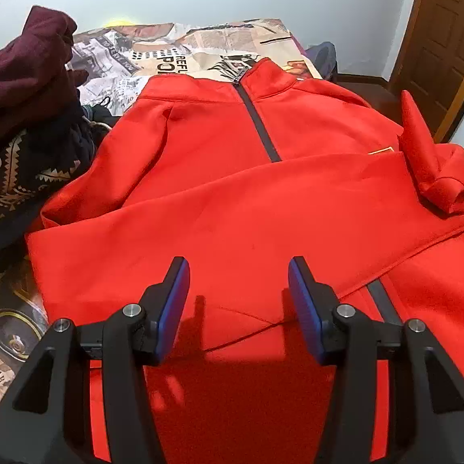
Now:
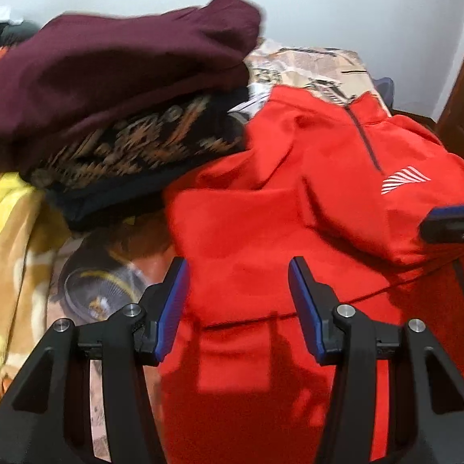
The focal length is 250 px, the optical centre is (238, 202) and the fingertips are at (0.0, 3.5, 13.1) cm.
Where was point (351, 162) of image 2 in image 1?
[234, 150]
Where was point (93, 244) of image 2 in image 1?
[4, 285]
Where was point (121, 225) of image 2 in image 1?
[22, 261]
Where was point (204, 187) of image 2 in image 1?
[53, 223]
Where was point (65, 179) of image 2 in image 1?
out of view
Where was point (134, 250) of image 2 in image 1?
[30, 288]
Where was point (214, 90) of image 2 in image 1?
[29, 123]
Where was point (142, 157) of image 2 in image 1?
out of view
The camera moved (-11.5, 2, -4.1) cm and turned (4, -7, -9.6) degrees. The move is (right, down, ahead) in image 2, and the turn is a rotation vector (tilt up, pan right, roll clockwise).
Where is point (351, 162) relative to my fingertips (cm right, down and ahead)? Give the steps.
Same point in image 1: (234, 150)
Lens distortion: too large to triangulate
Depth by eye ≈ 30.0 cm
Right of the camera ≈ 14.7 cm
Down from the camera ≈ -5.3 cm
Offset = (right, down, depth) − fingertips = (14.7, -5.3, 30.0) − (0.0, 3.5, 13.1) = (14.7, -8.8, 16.9) cm
Is that point where the fingertips would close? no
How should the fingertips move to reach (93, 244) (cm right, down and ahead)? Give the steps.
Same point in image 1: (4, 285)
Lens distortion: too large to triangulate
Depth by eye ≈ 28.1 cm
Right of the camera ≈ -18.9 cm
Down from the camera ≈ 5.5 cm
Offset = (right, down, depth) − fingertips = (-18.9, 5.5, 28.1) − (0.0, 3.5, 13.1) = (-18.9, 2.0, 15.0) cm
Is that point where the fingertips would close? no
